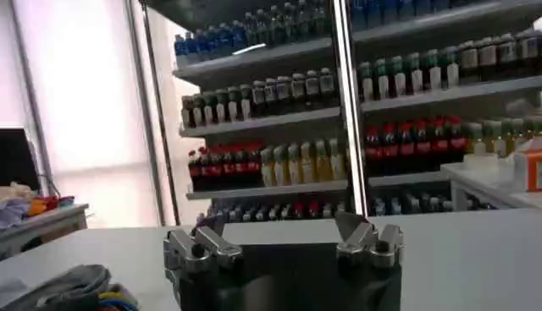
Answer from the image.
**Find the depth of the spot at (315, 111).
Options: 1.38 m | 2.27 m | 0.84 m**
1.38 m

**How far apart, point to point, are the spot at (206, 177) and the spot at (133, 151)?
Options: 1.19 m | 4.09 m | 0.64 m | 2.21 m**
1.19 m

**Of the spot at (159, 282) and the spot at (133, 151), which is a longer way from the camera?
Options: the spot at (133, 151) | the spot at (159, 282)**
the spot at (133, 151)

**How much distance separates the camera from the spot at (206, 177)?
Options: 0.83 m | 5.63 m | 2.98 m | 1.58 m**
1.58 m

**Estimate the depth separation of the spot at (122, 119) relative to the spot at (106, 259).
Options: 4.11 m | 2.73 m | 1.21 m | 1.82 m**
1.82 m

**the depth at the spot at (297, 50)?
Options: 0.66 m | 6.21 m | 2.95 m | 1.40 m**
1.40 m

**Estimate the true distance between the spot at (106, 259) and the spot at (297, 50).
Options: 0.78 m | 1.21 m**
1.21 m

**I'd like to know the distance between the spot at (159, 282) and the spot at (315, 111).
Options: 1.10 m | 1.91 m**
1.10 m

